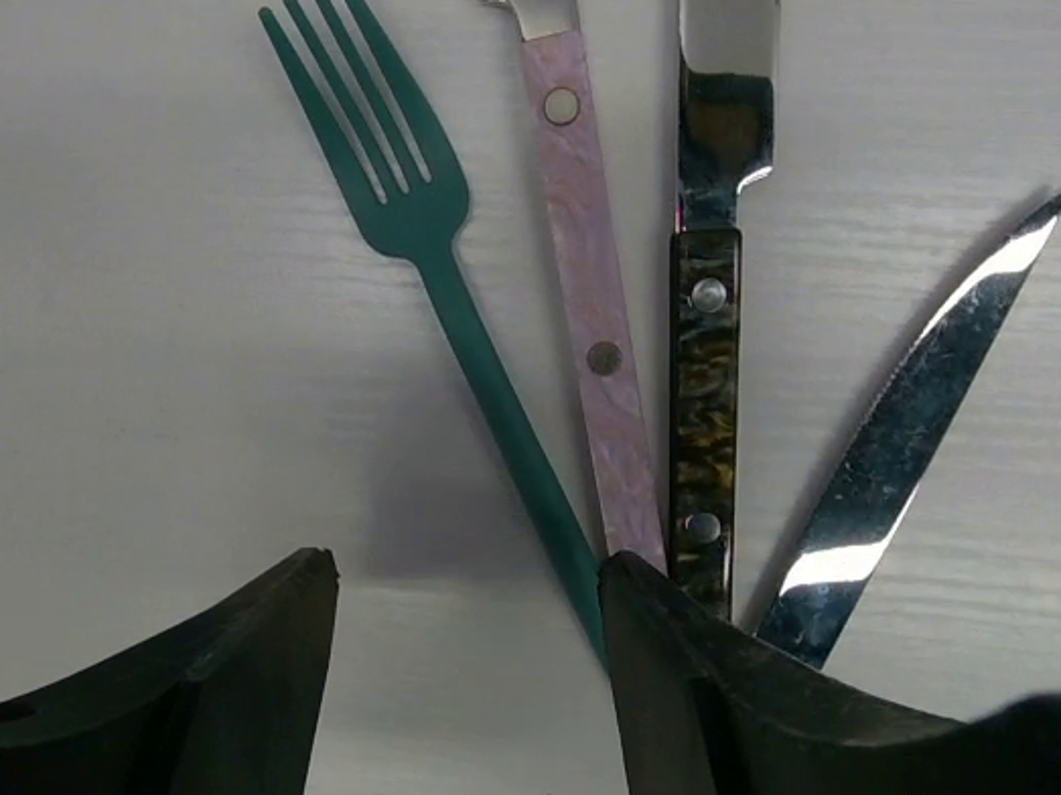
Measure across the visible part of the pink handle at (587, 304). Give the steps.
Real span ~ 1.1 cm
Endpoints: (567, 308), (623, 299)
Span in the image = sqrt((623 - 567)**2 + (308 - 299)**2) = 57 px
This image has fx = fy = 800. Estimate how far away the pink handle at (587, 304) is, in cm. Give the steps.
Distance from the camera = focal length * real span / span in the image = 800 * 1.1 / 57 = 15.4 cm
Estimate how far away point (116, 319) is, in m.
0.166
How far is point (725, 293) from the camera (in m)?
0.150
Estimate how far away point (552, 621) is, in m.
0.178
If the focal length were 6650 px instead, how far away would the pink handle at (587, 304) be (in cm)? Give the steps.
Distance from the camera = focal length * real span / span in the image = 6650 * 1.1 / 57 = 128.3 cm
